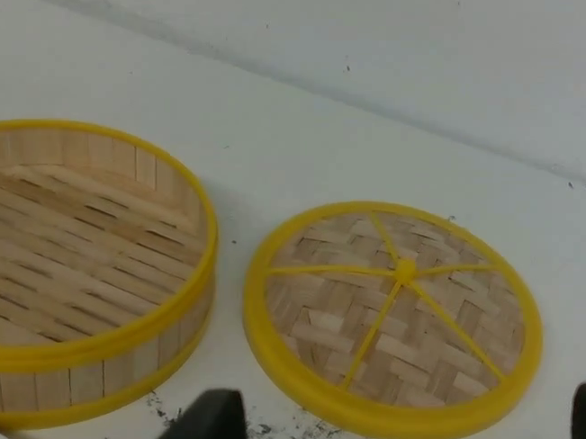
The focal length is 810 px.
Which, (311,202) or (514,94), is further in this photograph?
(514,94)

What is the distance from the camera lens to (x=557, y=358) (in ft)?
1.928

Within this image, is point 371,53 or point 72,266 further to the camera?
point 371,53

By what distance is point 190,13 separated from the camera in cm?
83.3

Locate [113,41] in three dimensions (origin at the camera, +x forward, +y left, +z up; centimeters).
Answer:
(84.3, 17.7, 17.7)

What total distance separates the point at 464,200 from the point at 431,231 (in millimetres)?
98

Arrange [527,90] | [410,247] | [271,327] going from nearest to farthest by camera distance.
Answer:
[271,327]
[410,247]
[527,90]

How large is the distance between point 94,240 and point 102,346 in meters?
0.127

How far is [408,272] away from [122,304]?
19.6cm

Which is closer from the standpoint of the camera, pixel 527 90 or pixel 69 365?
pixel 69 365

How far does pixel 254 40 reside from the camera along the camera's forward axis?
2.696 feet

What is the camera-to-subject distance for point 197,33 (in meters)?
0.843

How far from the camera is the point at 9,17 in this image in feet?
2.780

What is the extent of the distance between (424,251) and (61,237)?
259 mm

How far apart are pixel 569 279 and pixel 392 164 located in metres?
0.193

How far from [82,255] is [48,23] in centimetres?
37.3

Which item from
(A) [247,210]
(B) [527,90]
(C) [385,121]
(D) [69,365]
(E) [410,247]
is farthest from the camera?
(C) [385,121]

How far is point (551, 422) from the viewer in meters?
0.541

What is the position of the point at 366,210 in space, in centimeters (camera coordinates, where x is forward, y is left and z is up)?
(65.0, -5.9, 0.7)

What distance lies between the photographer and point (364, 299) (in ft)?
1.852

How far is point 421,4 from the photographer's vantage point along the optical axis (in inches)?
28.89

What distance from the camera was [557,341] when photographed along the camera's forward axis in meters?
0.601

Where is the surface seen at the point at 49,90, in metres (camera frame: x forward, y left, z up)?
(0.762, 0.216, 0.115)
